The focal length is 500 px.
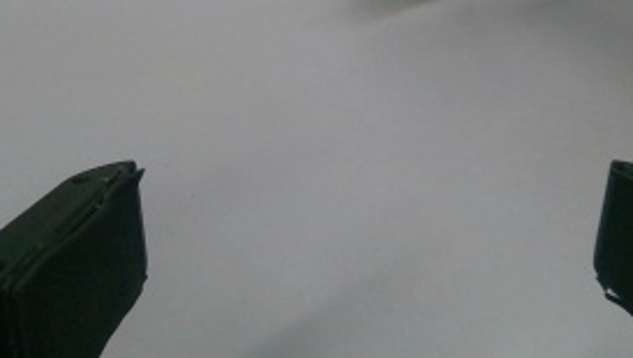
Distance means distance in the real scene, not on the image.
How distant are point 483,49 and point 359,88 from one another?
85 mm

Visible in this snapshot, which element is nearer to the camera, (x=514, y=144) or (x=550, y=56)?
(x=514, y=144)

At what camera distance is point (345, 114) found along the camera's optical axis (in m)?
0.22

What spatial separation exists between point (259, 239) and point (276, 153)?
4.2cm

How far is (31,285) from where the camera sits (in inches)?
2.41

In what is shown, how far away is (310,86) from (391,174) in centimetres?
6.2

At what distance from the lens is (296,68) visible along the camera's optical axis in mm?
243

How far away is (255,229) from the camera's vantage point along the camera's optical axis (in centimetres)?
17.7

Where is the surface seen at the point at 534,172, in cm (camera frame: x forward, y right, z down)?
(21.2, 9.2, -0.3)

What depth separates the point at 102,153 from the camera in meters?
0.19

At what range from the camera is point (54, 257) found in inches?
2.56

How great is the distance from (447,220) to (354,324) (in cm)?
5.7

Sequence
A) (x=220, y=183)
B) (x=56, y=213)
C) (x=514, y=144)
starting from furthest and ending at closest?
(x=514, y=144) > (x=220, y=183) > (x=56, y=213)

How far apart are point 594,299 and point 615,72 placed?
156 millimetres

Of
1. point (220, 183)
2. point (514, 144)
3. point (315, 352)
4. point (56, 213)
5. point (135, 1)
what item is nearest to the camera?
point (56, 213)

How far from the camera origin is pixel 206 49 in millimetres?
244

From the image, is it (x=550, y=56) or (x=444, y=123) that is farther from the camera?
(x=550, y=56)

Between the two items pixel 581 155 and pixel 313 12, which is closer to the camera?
pixel 581 155

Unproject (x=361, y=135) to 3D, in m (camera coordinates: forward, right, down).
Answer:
(0.216, 0.019, -0.019)

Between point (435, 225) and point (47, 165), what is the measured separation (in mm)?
146

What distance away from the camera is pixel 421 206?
19.2 centimetres

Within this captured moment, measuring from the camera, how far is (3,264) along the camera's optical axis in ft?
0.20

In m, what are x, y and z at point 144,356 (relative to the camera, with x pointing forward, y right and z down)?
(0.143, -0.048, 0.050)
